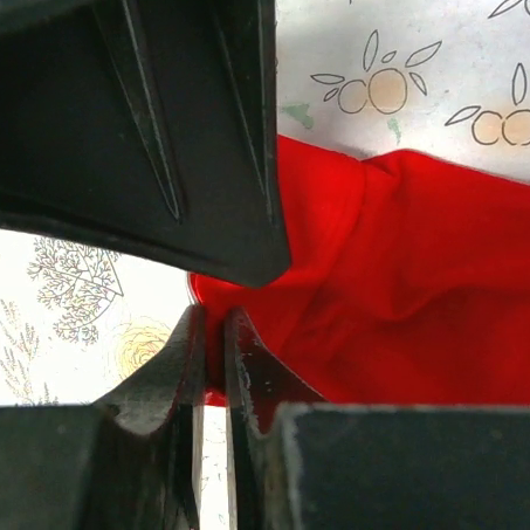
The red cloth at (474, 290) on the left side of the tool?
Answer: No
